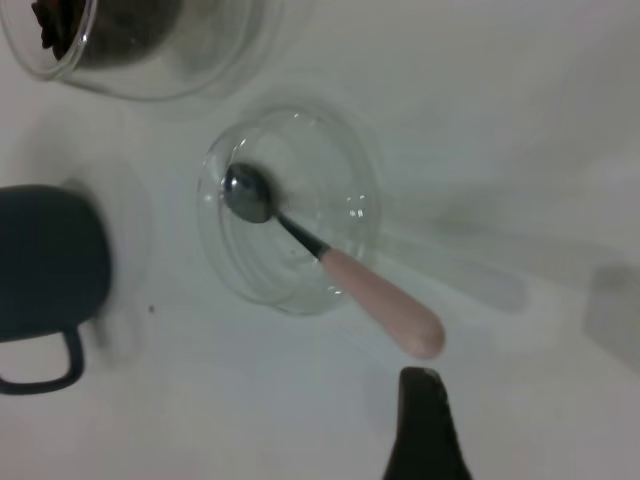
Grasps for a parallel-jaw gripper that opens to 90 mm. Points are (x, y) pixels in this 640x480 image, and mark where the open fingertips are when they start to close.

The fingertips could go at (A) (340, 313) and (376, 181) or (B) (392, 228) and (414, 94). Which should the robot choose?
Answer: A

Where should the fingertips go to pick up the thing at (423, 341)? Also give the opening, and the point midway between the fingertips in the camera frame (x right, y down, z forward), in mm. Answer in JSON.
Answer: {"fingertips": [[395, 349], [412, 226]], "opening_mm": 44, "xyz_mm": [30, 15, 205]}

